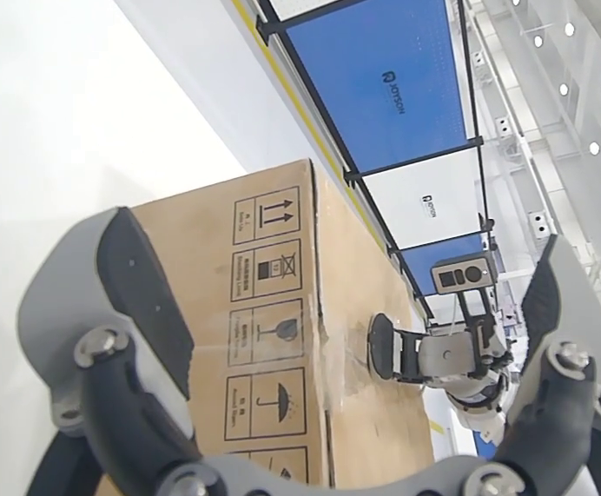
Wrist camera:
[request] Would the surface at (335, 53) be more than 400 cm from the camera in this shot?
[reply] No.
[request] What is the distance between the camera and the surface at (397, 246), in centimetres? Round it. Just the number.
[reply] 388
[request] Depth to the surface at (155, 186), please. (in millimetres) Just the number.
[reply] 383
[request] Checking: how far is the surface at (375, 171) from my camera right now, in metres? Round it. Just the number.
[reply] 3.10
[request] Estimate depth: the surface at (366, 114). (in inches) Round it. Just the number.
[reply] 105
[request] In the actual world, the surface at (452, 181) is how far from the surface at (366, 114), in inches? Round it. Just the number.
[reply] 38
